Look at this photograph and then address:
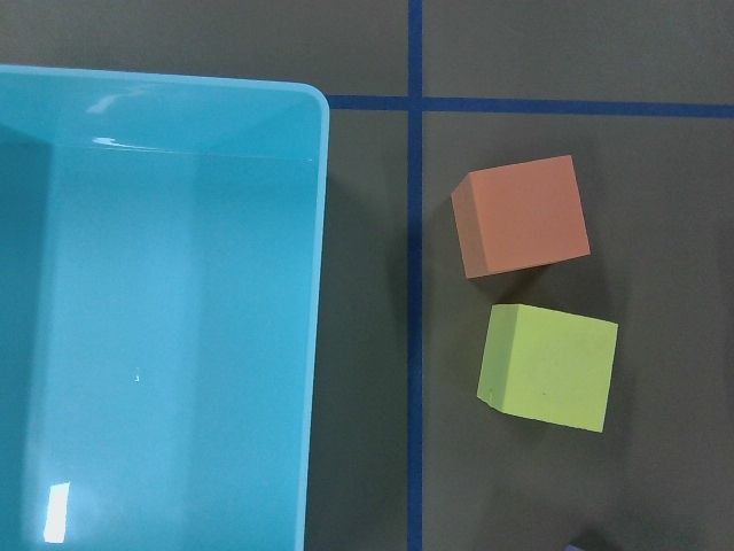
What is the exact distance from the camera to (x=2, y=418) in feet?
1.13

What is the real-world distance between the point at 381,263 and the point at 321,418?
11.2 cm

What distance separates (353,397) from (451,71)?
0.24m

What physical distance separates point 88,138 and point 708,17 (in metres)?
0.44

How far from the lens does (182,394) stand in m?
0.35

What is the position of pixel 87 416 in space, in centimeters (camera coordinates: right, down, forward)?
(-18.3, 9.1, 34.8)

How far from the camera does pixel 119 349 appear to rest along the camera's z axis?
0.35 meters

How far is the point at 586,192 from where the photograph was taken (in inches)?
14.74

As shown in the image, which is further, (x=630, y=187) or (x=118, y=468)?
(x=630, y=187)

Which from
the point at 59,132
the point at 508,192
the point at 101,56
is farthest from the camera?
the point at 101,56

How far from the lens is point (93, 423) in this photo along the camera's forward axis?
1.143 feet

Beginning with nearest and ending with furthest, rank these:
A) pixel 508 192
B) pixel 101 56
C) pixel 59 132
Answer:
1. pixel 508 192
2. pixel 59 132
3. pixel 101 56

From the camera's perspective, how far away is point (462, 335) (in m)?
0.36

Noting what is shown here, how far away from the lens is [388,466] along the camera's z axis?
0.36 meters

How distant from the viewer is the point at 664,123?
14.93 inches

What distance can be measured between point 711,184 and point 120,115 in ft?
1.30

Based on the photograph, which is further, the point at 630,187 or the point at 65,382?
the point at 630,187

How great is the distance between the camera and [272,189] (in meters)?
0.36

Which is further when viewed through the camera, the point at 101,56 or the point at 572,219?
the point at 101,56

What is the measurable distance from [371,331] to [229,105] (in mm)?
168

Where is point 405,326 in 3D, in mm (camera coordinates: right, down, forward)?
(26, 33, 364)

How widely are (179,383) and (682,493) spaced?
0.35 meters

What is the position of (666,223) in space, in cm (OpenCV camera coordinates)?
(21.2, -3.8, 37.5)
